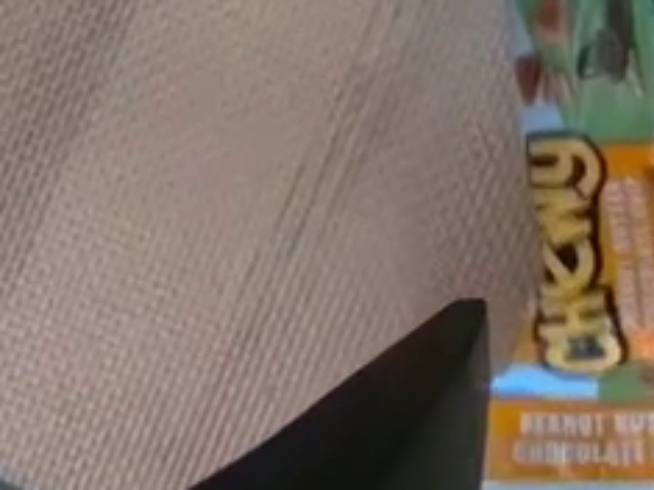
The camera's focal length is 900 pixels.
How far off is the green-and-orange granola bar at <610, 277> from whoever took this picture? 11.3 centimetres
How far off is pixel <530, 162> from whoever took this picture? 11.7 centimetres
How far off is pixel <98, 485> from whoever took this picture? 16.1 centimetres
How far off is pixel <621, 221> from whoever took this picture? 11.2 centimetres
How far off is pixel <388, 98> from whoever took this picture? 14.5 centimetres
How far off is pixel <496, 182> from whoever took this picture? 14.0 centimetres
